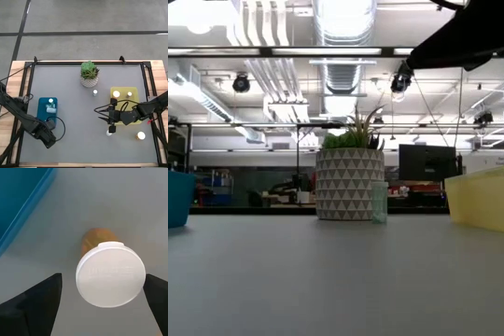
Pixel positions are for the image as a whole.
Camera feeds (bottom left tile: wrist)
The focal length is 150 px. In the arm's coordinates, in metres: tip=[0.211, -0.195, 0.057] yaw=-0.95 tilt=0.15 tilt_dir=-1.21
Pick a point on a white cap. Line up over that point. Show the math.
White cap: pixel (111, 273)
Where the gripper would land: (103, 279)
Error right in the image ≈ 0.001 m
Error up in the image ≈ 0.014 m
Image right, in the arm's axes = (cos(yaw), sin(yaw)) = (cos(-0.95), sin(-0.95)) = (0.582, -0.813)
Image up, in the arm's axes = (-sin(yaw), cos(yaw)) = (0.813, 0.582)
Move = error right * image right + error up * image up = 0.001 * (0.582, -0.813) + 0.014 * (0.813, 0.582) = (0.012, 0.007) m
Target = tip + move = (0.211, -0.195) + (0.012, 0.007) = (0.223, -0.188) m
Length of the move = sqrt(0.012^2 + 0.007^2) = 0.014 m
Lined up already (within 0.02 m)? 0.014 < 0.02, so yes
